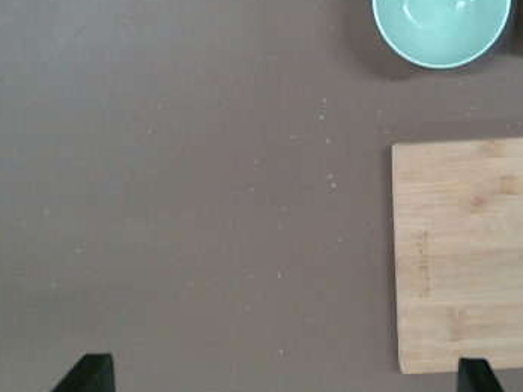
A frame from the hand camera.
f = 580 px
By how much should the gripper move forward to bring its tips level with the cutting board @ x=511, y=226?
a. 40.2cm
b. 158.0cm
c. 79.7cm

a. 40.2cm

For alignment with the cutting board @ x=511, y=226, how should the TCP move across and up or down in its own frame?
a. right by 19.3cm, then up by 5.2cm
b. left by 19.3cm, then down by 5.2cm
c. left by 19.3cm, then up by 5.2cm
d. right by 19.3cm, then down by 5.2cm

d. right by 19.3cm, then down by 5.2cm

